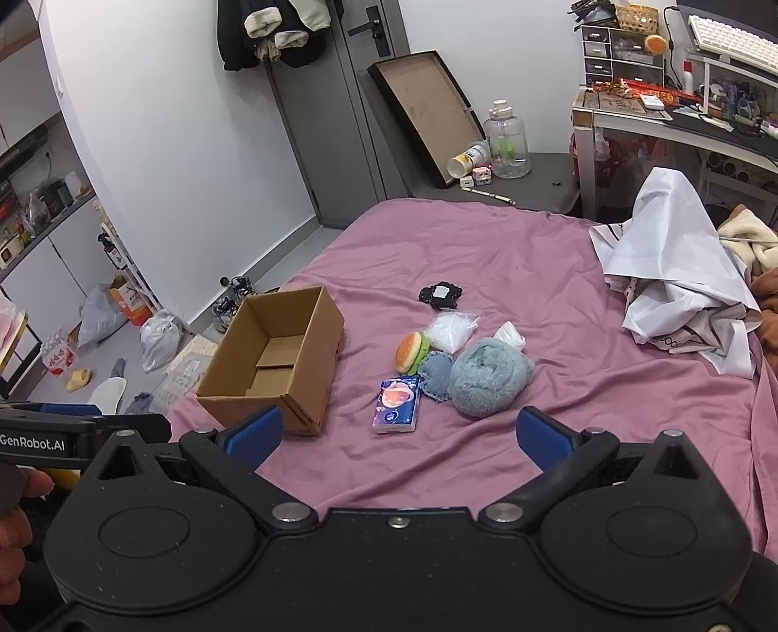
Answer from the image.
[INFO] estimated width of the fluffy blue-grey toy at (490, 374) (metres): 0.079
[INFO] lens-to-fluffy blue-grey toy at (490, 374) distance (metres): 0.383
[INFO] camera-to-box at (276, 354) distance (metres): 0.584
